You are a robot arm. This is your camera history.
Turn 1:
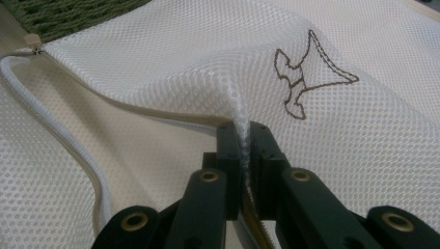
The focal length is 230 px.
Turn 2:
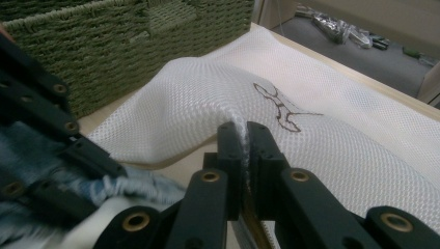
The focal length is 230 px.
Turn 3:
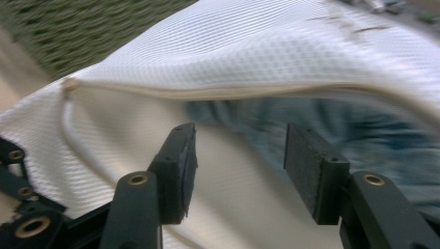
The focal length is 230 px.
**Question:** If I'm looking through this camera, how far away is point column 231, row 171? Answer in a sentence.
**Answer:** The z-distance from the camera to point column 231, row 171 is 20cm.

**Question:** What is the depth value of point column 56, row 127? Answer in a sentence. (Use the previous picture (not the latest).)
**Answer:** Along the camera's viewing axis, point column 56, row 127 is 13cm out.

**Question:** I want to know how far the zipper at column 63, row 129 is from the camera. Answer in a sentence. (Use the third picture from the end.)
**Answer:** From the lens, the zipper at column 63, row 129 is about 16cm away.

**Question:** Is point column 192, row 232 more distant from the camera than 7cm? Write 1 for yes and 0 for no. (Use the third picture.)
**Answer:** 1

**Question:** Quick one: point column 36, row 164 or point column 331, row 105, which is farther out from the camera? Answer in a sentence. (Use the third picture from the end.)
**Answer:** Of point column 331, row 105 and point column 36, row 164, the more remote from the camera is point column 331, row 105.

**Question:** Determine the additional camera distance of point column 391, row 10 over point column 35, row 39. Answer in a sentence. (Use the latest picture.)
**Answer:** The depth of point column 391, row 10 exceeds that of point column 35, row 39 by 157cm.

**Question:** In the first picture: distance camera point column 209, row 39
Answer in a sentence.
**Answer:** From the lens, point column 209, row 39 is about 21cm away.

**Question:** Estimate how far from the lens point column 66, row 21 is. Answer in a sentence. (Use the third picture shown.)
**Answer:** The range from the camera to point column 66, row 21 is 21cm.

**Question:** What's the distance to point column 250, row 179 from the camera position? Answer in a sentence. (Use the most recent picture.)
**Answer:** The estimated depth of point column 250, row 179 from the camera is 19cm.

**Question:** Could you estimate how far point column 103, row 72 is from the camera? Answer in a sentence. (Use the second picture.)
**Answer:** The camera depth at point column 103, row 72 is 27cm.

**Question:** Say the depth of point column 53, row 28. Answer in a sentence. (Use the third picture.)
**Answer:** Point column 53, row 28 sits 21cm from the camera.

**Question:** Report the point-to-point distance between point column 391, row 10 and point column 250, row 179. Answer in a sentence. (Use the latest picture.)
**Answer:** The Euclidean distance from point column 391, row 10 to point column 250, row 179 measures 228cm.

